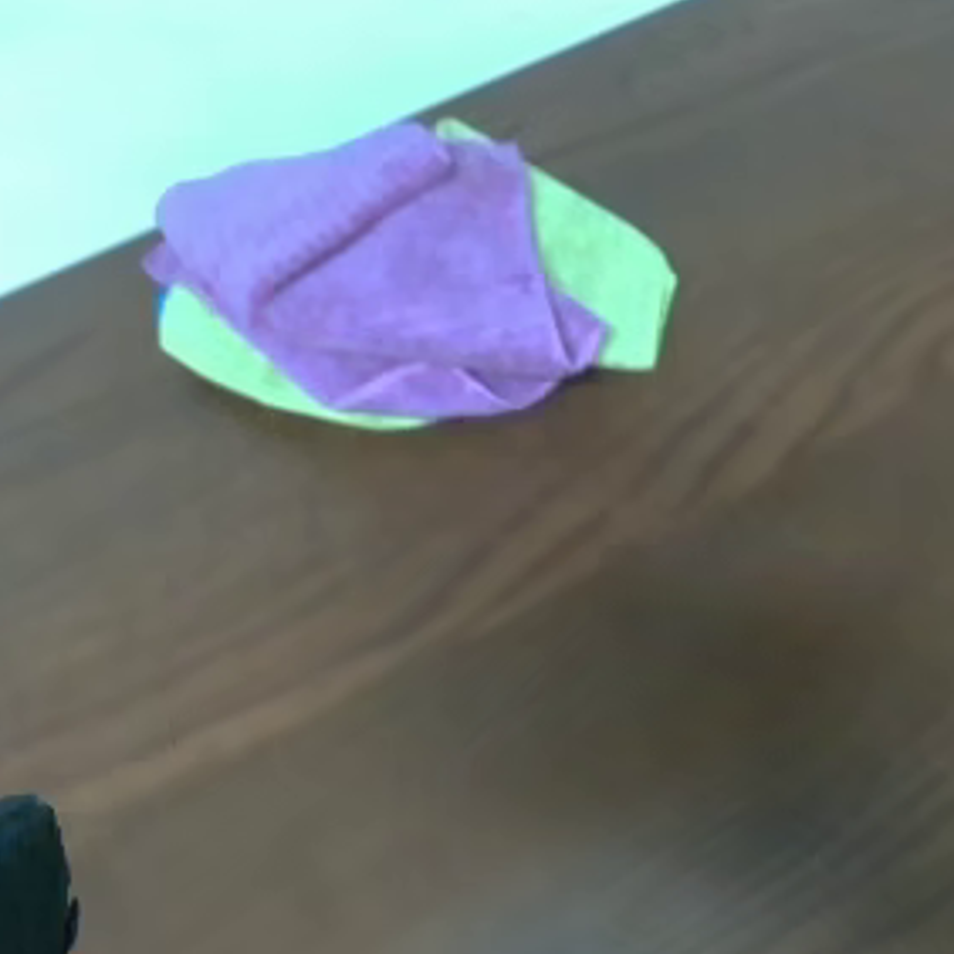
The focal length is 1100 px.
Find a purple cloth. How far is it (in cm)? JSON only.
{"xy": [353, 248], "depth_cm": 45.8}
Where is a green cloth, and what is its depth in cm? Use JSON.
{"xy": [603, 262], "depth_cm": 49.0}
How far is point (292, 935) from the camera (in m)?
0.352
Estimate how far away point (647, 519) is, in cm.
43.3
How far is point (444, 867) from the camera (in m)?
0.358
